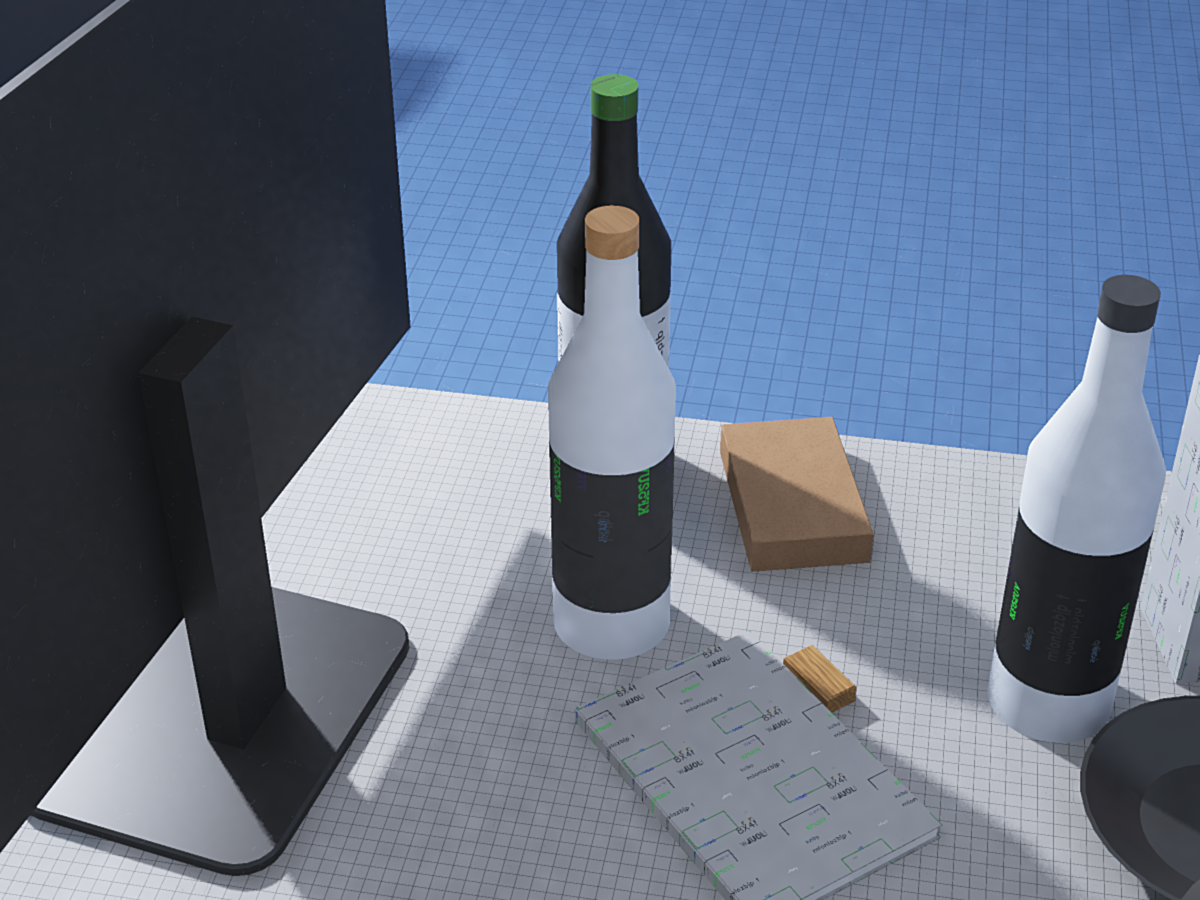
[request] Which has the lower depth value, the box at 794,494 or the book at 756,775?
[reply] book
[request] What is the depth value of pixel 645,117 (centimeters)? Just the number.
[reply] 338.8
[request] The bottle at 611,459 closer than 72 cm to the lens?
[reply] nope
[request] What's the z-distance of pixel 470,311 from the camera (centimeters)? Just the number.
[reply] 289.4
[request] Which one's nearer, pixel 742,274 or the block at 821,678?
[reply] block at 821,678
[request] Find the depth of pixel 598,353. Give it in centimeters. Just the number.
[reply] 107.8
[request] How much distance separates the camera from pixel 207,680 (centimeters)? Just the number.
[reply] 110.0
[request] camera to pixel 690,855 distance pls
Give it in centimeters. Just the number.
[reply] 107.2
